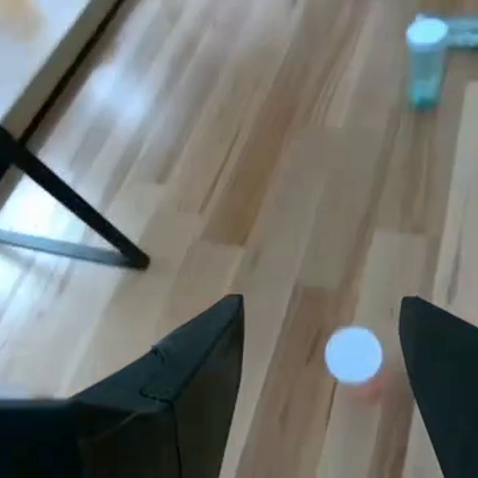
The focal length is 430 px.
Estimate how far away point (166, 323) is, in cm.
29.8
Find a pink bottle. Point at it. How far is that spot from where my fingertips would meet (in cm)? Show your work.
Where the fingertips would meet: pixel (331, 318), depth ≈ 11.0 cm
Pink bottle: pixel (353, 359), depth ≈ 19.6 cm
Ahead = object depth - fingertip depth = 19.6 - 11.0 = 8.6 cm
Right of the fingertips ≈ 1.8 cm
Down from the fingertips ≈ 3.4 cm
Straight-line distance = √(ahead² + right² + down²) = √(8.6² + 1.8² + 3.4²) = 9.4 cm
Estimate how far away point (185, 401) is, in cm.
6.1
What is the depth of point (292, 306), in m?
0.28
